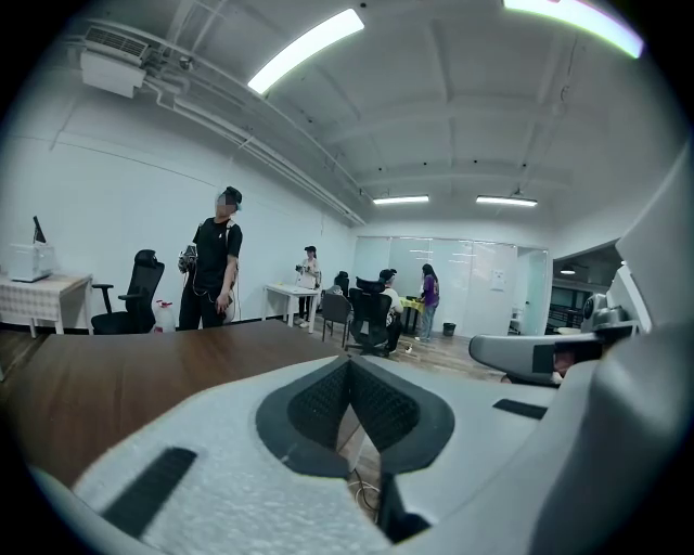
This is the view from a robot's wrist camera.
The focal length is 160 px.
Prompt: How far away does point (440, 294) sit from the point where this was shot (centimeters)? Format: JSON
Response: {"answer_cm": 360}

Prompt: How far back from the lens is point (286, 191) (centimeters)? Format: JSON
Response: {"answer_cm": 291}

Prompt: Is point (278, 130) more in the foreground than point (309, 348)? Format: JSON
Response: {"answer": false}

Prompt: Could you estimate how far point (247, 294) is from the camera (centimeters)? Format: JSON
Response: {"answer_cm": 244}

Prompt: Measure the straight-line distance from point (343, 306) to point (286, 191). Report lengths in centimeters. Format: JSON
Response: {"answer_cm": 246}

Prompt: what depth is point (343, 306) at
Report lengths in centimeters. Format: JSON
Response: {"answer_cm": 219}

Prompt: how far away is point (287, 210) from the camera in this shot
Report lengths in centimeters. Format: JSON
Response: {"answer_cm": 299}

